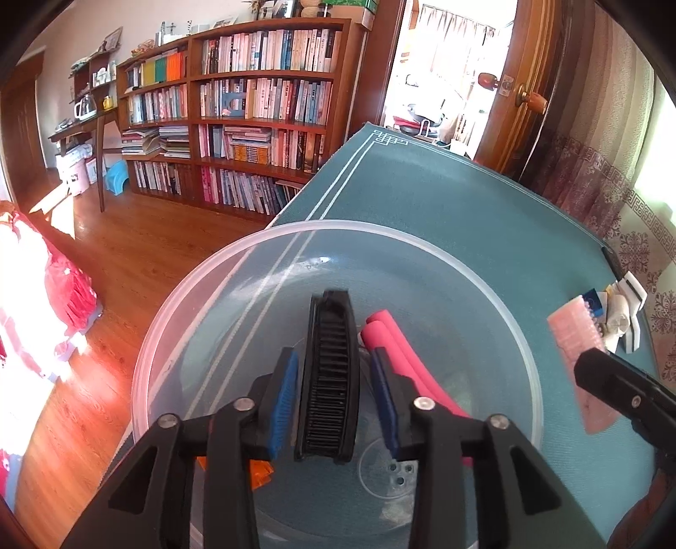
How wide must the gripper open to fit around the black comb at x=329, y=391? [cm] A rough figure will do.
3cm

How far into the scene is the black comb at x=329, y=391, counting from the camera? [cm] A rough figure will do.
11cm

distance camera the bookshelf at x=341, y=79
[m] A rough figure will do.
0.76m

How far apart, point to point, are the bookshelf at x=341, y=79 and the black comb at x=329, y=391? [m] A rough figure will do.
1.07m

